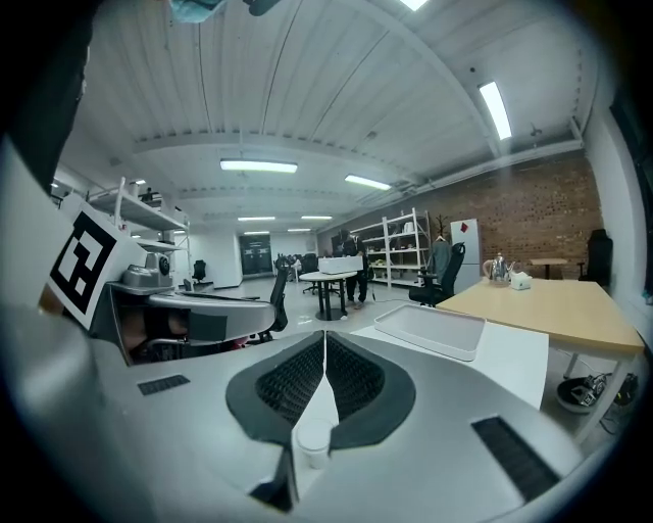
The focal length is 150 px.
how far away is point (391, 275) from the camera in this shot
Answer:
4.50 meters or so.
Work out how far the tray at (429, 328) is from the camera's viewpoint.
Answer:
It's roughly 0.49 meters from the lens.
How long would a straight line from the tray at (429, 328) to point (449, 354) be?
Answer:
Estimated: 0.18 meters.
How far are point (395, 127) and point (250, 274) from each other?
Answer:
Straight line: 7.05 meters.
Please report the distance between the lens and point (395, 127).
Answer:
Approximately 1.76 meters.
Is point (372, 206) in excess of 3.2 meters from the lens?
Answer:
Yes.
